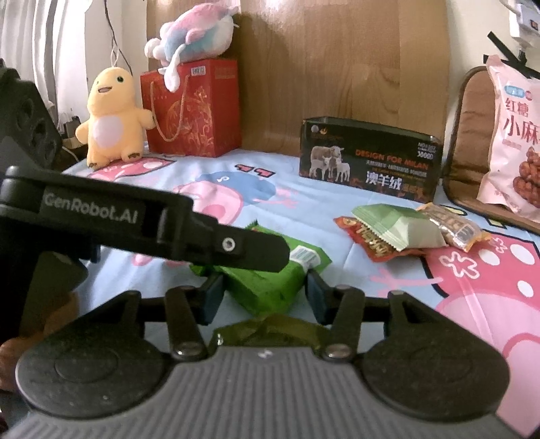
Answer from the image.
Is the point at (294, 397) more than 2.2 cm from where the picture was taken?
yep
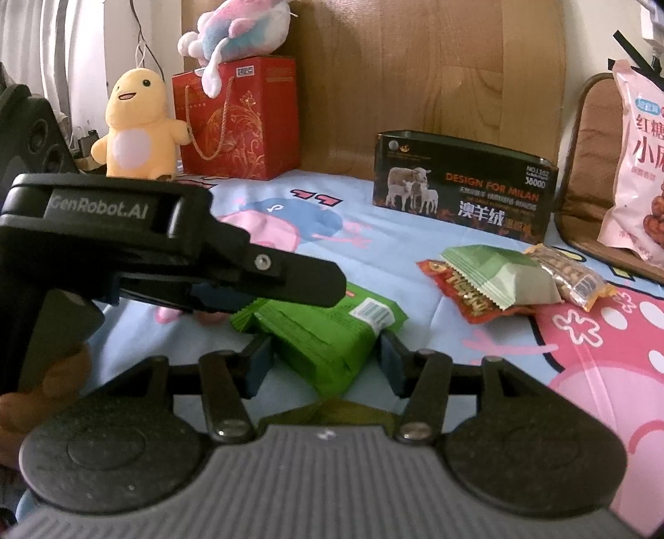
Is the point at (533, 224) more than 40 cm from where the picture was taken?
nope
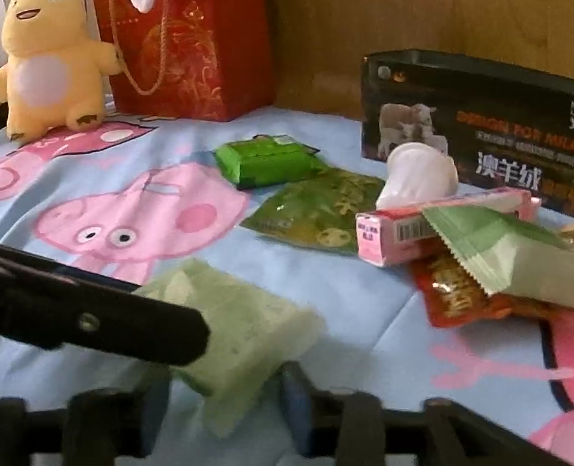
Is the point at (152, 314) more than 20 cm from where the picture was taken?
nope
